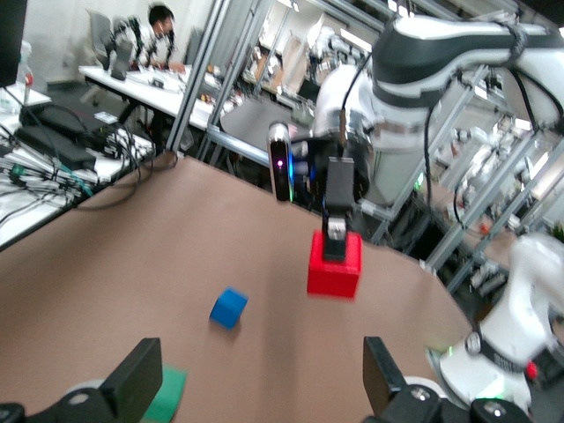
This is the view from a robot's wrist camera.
Operator: Tell me how wide the blue block at pixel column 227, row 308 is. [inches]
Robot: 2 in
Operator: Estimate the distance between the camera and the blue block at pixel column 227, row 308. [inches]
Robot: 25 in
